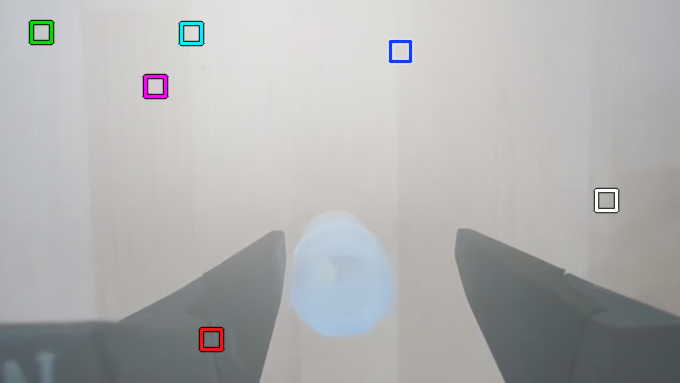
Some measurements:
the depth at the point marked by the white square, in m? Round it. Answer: 0.17
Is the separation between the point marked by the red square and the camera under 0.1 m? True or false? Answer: True.
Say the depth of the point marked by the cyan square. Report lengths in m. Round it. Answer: 0.16
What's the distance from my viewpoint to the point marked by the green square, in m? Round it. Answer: 0.15
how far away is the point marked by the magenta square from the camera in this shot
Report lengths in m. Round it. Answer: 0.16
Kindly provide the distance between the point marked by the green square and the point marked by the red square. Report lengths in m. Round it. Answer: 0.17
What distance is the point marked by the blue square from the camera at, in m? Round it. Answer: 0.16
